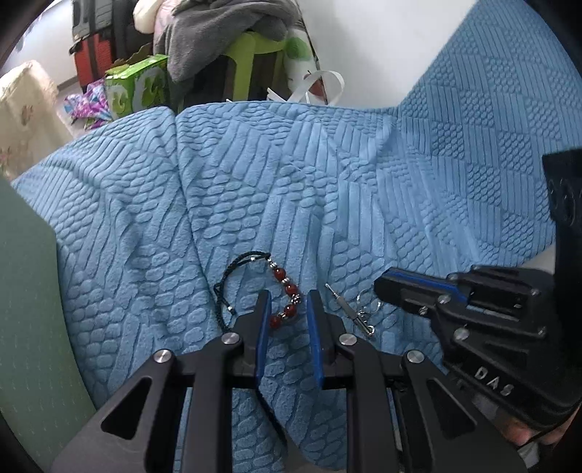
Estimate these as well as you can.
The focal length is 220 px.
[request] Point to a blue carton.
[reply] Not in frame
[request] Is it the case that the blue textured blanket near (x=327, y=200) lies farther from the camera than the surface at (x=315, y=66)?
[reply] No
